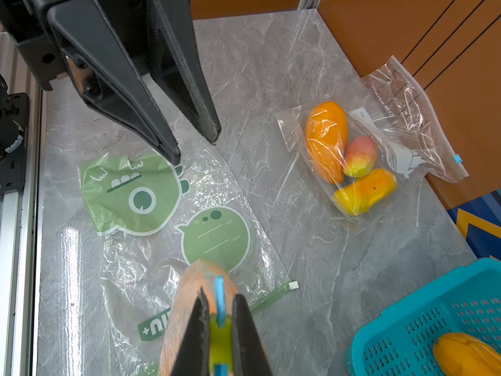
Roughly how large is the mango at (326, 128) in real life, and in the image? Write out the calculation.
Actual size ≈ 14.4 cm
Edges: (322, 179), (329, 101)
Apparent size = √((329 - 322)² + (179 - 101)²) = 78 px
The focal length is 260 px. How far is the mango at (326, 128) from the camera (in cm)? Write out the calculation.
Distance from the camera = focal length × actual size / apparent size = 260 × 14.4 / 78 = 48.0 cm
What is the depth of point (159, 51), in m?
0.154
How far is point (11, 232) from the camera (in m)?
0.415
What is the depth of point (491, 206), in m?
0.448
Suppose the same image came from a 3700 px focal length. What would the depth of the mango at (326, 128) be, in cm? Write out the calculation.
Distance from the camera = focal length × actual size / apparent size = 3700 × 14.4 / 78 = 683.1 cm
